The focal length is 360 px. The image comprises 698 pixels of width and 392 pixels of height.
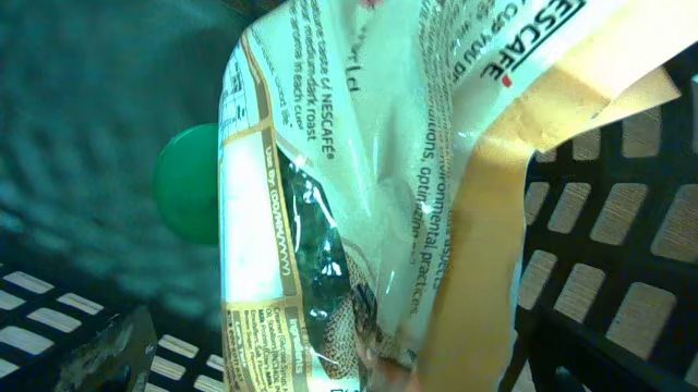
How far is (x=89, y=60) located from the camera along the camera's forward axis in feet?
0.850

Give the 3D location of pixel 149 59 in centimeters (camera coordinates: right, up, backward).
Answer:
(-14.6, 10.1, -26.2)

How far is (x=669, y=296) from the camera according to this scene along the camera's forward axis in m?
0.098

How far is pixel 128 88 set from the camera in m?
0.262

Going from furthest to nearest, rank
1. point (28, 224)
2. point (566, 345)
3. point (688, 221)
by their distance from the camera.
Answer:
point (28, 224) → point (688, 221) → point (566, 345)

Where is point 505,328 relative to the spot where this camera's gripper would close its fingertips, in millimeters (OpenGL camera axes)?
(48, -5, -10)

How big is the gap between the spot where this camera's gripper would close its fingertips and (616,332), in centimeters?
8.2

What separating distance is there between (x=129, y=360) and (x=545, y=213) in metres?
0.152

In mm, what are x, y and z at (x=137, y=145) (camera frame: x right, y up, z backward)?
(-156, 37, -264)

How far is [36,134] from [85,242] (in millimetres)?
87

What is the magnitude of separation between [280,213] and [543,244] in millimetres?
108

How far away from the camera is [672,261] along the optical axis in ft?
0.329

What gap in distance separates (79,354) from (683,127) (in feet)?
0.552

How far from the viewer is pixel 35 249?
0.261 metres

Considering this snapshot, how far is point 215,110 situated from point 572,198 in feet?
0.775

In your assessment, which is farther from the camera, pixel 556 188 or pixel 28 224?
pixel 28 224

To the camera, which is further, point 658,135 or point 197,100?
point 197,100

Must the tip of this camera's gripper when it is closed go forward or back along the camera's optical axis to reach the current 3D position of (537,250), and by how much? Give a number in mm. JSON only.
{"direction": "forward", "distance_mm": 49}

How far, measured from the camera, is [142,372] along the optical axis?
3.34 inches

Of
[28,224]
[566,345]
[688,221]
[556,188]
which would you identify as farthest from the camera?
[28,224]

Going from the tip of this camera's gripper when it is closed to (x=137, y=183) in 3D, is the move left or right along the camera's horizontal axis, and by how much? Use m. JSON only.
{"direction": "left", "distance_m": 0.156}

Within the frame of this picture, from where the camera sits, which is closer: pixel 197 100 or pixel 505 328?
pixel 505 328

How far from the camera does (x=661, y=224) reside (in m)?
0.107

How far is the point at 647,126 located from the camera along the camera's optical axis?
11.8 cm

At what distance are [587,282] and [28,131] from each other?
35.3 centimetres

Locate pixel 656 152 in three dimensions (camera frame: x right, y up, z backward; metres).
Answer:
(0.101, 0.014, -0.114)

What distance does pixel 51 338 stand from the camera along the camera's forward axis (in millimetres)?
197
